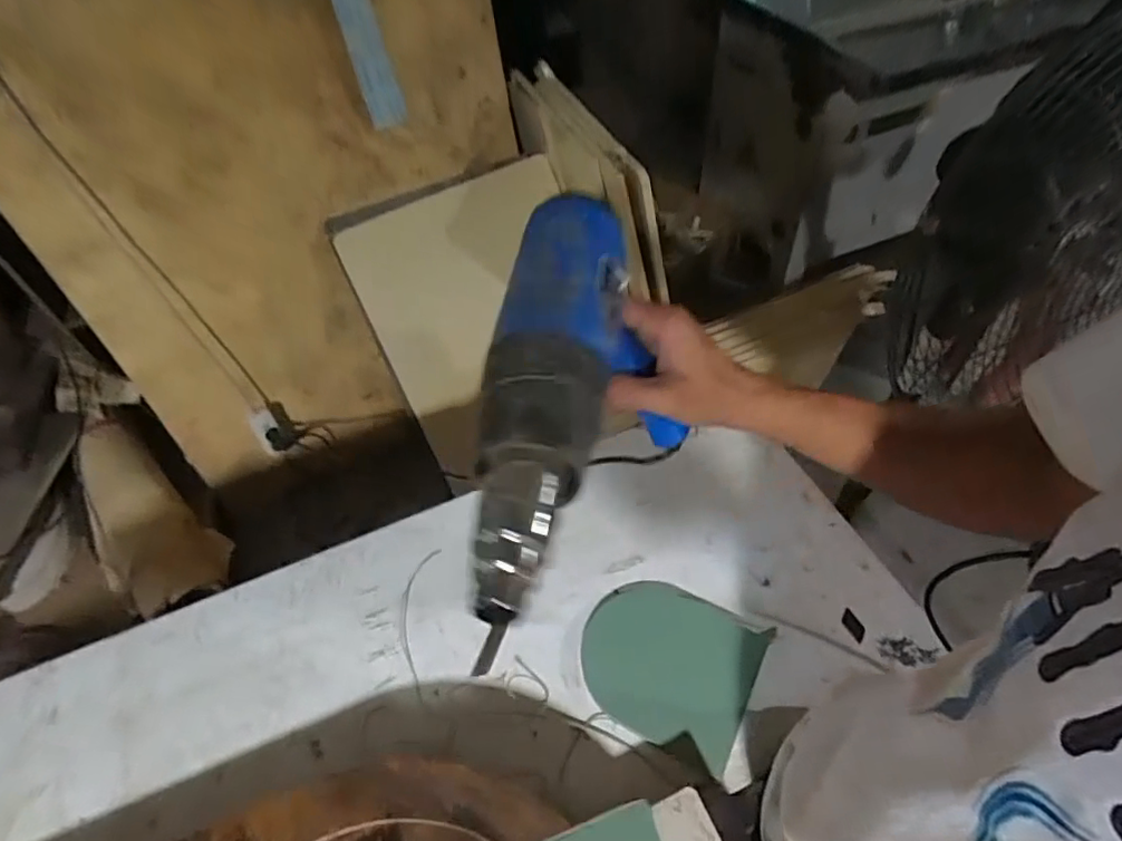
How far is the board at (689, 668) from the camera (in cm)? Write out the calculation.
Edges: (582, 633), (747, 704)
Actual size parallel to the image plane ≈ 19.0 cm
Apparent size = √((747 - 582)² + (704 - 633)²) = 180 px
Focal length ≈ 620 px
Depth = focal length · actual size / apparent size = 620 · 19.0 / 180 = 65.4 cm
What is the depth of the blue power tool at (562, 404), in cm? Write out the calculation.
Edges: (614, 211), (471, 676)
Actual size parallel to the image plane ≈ 29.1 cm
Apparent size = √((614 - 471)² + (676 - 211)²) = 486 px
Depth = focal length · actual size / apparent size = 620 · 29.1 / 486 = 37.1 cm
